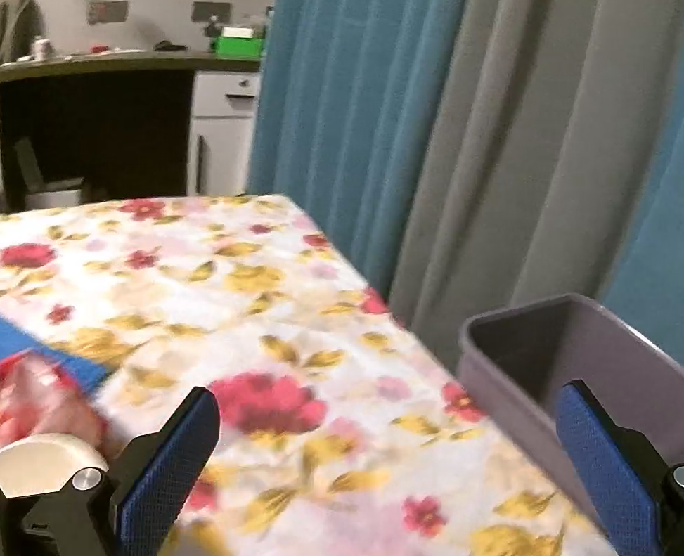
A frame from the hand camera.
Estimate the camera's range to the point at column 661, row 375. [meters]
0.365 m from the camera.

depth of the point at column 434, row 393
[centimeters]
Close to 34.0 cm.

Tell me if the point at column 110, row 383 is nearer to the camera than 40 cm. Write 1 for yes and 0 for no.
1

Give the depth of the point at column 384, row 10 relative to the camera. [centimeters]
Around 63.9 cm.

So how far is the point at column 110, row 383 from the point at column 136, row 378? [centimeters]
It comes to 2.2 cm.

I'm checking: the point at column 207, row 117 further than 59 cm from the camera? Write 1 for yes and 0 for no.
1

